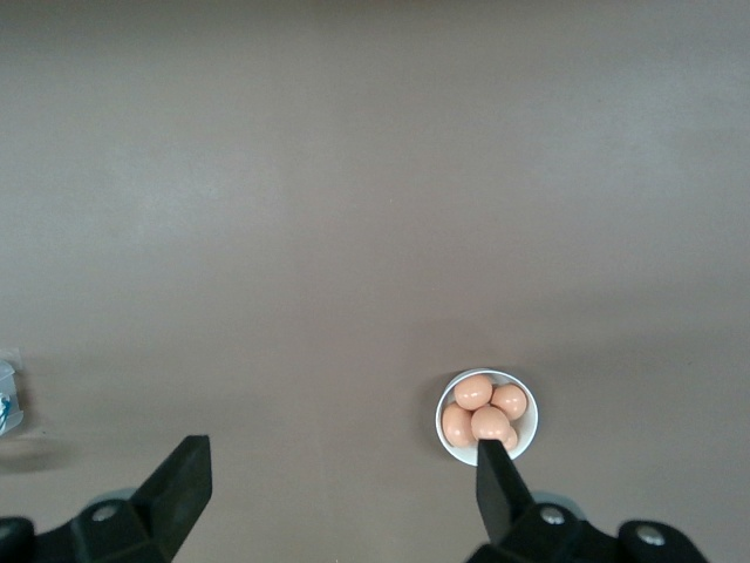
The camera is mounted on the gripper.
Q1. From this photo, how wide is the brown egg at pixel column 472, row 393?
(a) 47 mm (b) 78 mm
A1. (a)

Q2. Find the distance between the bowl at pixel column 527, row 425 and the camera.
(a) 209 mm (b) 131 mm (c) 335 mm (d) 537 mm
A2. (d)

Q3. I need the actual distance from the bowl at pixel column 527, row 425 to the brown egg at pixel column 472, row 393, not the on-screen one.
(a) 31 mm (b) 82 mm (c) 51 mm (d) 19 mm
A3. (b)

